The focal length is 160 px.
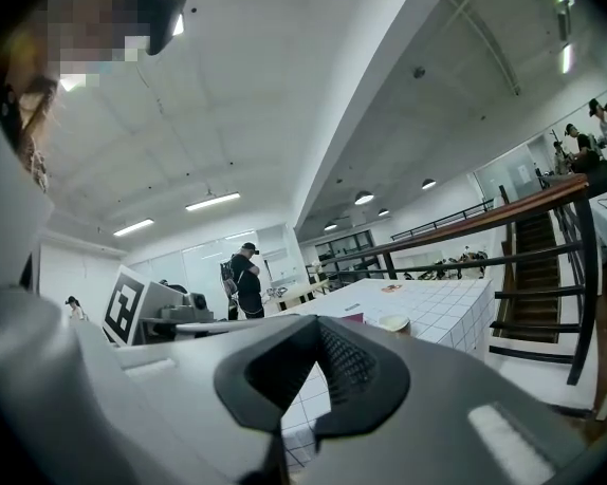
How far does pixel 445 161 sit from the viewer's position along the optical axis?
3.566 meters

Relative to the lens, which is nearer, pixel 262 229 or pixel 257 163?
pixel 257 163

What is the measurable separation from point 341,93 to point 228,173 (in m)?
3.416

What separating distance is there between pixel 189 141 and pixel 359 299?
3.660 metres

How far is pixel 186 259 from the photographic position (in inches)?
157.29

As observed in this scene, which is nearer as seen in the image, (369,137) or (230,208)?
(369,137)

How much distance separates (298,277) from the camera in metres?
4.834

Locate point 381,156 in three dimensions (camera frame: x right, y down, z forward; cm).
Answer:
(224.9, -252.9, 401.1)

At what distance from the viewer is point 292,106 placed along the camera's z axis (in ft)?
7.102

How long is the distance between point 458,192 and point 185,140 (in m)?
7.410

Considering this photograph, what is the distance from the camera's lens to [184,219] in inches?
161.62

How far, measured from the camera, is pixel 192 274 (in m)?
3.963

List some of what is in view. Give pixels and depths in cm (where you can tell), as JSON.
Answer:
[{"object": "cup", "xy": [394, 323], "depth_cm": 38.5}, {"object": "stair railing", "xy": [527, 209]}]

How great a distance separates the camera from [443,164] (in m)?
3.685

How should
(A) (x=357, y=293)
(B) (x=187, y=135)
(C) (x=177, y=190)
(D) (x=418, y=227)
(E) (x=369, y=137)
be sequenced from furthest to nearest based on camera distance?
(D) (x=418, y=227)
(C) (x=177, y=190)
(E) (x=369, y=137)
(B) (x=187, y=135)
(A) (x=357, y=293)

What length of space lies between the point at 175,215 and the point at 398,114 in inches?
248.96

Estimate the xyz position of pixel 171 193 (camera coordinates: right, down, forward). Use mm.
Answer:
(-3505, -1256, 3524)

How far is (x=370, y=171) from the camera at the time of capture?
4697 millimetres
